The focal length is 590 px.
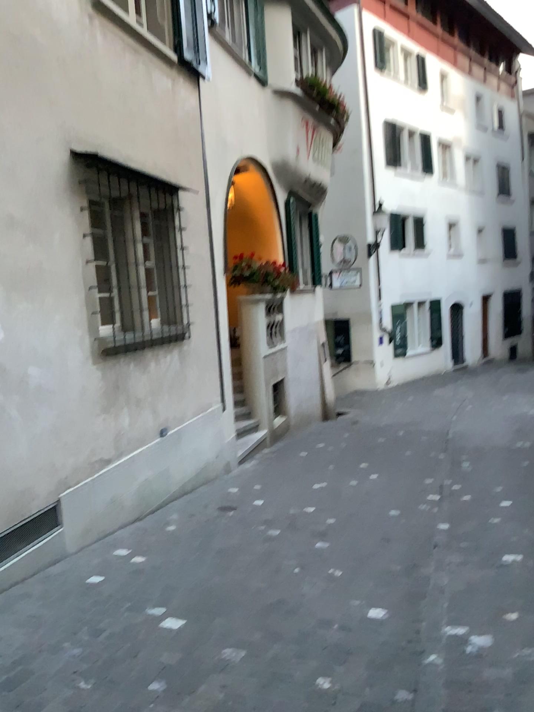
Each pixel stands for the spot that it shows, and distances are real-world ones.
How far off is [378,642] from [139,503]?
8.63ft

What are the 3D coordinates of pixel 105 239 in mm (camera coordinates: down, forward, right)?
(-836, 4547, -1228)

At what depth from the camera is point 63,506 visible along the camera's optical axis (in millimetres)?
3971

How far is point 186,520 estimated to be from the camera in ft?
15.9

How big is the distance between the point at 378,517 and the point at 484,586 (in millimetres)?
1495

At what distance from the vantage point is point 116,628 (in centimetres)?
293

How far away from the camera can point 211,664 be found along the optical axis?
2.60 meters

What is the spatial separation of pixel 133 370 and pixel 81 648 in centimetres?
255

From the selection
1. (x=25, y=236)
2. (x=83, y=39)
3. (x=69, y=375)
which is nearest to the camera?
(x=25, y=236)

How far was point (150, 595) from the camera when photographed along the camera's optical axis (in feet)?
11.0

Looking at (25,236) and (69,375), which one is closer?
(25,236)

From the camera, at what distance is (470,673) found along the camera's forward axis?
100 inches

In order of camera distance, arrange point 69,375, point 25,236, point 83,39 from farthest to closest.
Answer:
point 83,39 > point 69,375 > point 25,236

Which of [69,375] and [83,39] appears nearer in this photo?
[69,375]

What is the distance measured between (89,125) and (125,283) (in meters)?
1.21

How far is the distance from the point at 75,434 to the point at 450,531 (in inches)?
115

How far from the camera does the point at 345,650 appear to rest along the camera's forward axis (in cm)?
275

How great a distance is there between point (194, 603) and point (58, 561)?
45.1 inches

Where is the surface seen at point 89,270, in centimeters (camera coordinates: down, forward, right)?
(-57, 433, -129)

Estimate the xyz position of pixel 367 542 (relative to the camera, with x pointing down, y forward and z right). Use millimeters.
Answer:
(1433, 4375, 748)

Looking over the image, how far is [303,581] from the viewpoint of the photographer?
142 inches

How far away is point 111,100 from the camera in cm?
472
